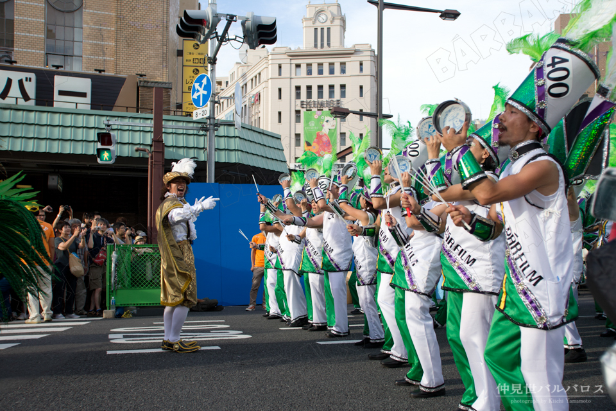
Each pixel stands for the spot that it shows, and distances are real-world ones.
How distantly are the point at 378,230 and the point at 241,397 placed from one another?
2511mm

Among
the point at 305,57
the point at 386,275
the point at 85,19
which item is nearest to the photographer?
the point at 386,275

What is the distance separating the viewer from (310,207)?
7.34 m

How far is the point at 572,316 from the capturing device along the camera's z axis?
2.34 meters

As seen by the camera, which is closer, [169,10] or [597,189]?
[597,189]

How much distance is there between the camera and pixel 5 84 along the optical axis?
622 inches

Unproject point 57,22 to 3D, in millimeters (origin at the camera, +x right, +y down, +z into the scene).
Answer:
(-9836, -7166, 19922)

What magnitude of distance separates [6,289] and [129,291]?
5.11 m

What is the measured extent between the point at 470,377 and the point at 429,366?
49 cm

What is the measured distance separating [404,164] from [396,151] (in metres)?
1.14

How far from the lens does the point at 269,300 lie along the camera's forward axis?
28.7ft

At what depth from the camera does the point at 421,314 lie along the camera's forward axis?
3.70 metres

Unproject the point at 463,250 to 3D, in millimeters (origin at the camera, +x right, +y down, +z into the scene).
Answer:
(976, 280, 3184)

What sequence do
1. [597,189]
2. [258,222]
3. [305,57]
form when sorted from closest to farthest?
[597,189] < [258,222] < [305,57]

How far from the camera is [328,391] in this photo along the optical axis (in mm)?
3756

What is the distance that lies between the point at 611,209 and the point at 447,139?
2155mm

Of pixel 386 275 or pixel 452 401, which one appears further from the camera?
pixel 386 275

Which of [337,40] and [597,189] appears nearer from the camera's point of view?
[597,189]

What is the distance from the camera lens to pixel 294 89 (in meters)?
60.3

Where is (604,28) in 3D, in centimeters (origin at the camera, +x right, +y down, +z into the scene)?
(131, -78, 224)

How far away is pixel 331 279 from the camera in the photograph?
634cm

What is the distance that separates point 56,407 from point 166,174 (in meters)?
2.67

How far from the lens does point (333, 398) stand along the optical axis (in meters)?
3.58
